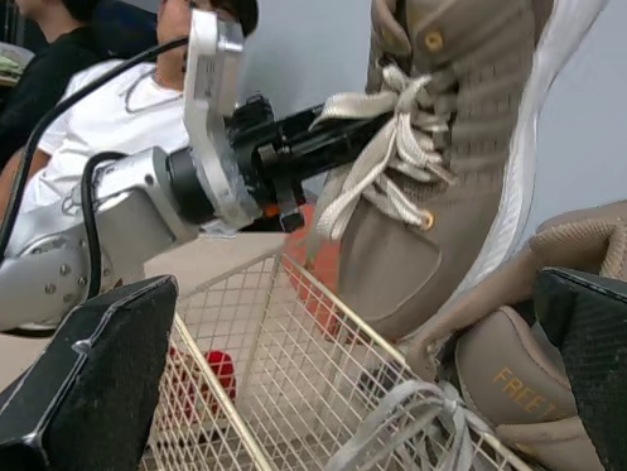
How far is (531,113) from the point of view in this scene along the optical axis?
193 millimetres

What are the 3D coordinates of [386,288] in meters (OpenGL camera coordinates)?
(0.036, -0.027, -0.245)

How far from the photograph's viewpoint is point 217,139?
24.8 centimetres

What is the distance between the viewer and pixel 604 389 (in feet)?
0.266

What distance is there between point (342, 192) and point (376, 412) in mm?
108

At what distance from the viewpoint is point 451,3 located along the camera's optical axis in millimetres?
182

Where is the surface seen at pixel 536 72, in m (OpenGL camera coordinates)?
(0.084, 0.061, -0.186)

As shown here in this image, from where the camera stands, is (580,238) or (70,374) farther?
(580,238)

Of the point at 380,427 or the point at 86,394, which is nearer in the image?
the point at 86,394

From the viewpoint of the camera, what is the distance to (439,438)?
198 millimetres

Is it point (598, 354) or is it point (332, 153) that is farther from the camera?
point (332, 153)

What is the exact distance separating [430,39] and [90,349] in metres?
0.176

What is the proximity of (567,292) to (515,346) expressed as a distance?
106mm

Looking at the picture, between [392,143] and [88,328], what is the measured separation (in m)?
0.180

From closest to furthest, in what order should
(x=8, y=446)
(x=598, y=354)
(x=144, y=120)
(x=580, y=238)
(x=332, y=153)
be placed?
(x=8, y=446)
(x=598, y=354)
(x=580, y=238)
(x=332, y=153)
(x=144, y=120)

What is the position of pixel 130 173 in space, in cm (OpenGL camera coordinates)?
(-9.8, 3.2, -26.3)

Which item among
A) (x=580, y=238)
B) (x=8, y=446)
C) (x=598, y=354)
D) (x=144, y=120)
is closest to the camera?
(x=8, y=446)

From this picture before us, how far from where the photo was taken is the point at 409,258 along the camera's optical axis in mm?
234

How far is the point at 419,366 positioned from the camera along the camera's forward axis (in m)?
0.203

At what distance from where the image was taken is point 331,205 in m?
0.255

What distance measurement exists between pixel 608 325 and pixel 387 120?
6.73 inches

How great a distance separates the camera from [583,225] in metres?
0.155

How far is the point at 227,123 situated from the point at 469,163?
12.5cm
